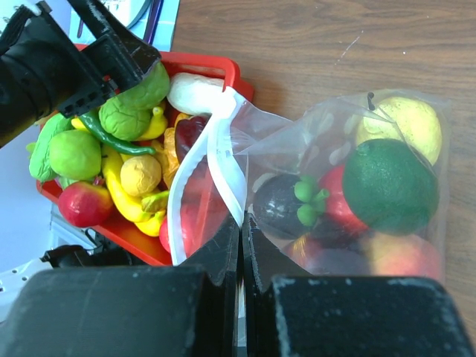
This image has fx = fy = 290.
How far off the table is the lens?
roughly 35.6 cm

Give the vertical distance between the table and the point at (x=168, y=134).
roughly 2.8 cm

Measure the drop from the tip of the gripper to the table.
roughly 23.0 cm

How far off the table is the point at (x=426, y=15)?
roughly 0.0 cm

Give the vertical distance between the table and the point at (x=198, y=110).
roughly 4.6 cm

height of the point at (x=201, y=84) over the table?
roughly 5.2 cm

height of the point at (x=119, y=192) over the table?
roughly 6.9 cm

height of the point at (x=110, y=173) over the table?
roughly 6.8 cm

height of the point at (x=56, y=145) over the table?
roughly 13.4 cm

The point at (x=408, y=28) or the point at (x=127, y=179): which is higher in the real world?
the point at (x=127, y=179)

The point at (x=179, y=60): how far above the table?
roughly 7.8 cm

